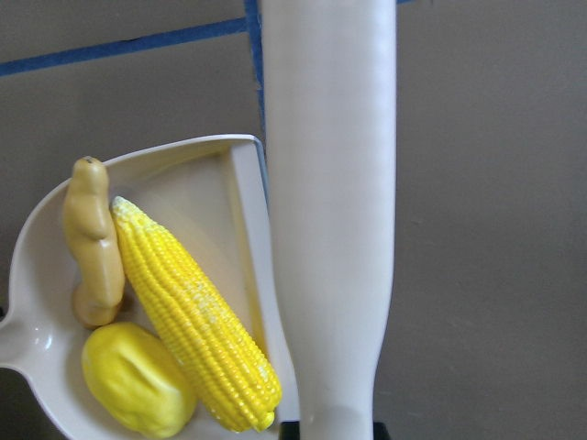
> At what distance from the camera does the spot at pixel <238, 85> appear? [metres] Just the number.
0.327
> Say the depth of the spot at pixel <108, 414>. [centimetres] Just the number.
30.9
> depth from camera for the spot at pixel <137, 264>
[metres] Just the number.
0.290
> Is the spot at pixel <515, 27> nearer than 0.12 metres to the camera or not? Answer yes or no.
No
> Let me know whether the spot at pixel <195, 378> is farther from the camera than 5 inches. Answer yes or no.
Yes
